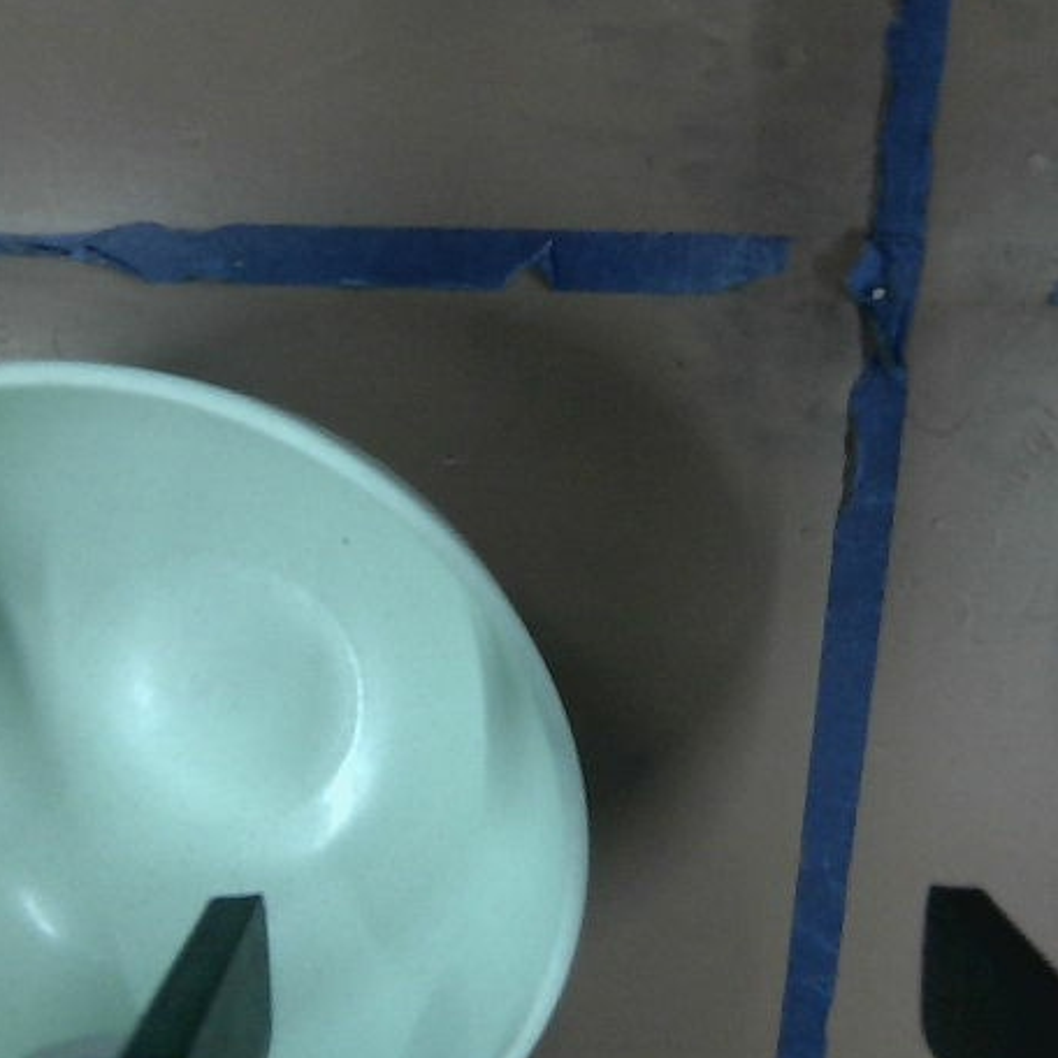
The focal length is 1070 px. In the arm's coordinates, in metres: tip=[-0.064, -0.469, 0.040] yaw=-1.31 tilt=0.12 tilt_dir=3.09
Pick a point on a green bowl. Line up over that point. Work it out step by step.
Green bowl: at (114, 741)
Going straight down, the gripper lands at: (584, 786)
Error right in the image: about -0.088 m
Error up in the image: about 0.010 m
Image right, in the arm's axes = (cos(yaw), sin(yaw)) = (cos(-1.31), sin(-1.31)) = (0.258, -0.966)
Image up, in the arm's axes = (-sin(yaw), cos(yaw)) = (0.966, 0.258)
Move = error right * image right + error up * image up = -0.088 * (0.258, -0.966) + 0.010 * (0.966, 0.258) = (-0.013, 0.088) m
Target = tip + move = (-0.064, -0.469) + (-0.013, 0.088) = (-0.077, -0.381) m
Distance to move = sqrt((-0.013)^2 + 0.088^2) = 0.089 m
Lined up before moving (within 0.02 m)? 0.089 >= 0.02, so no
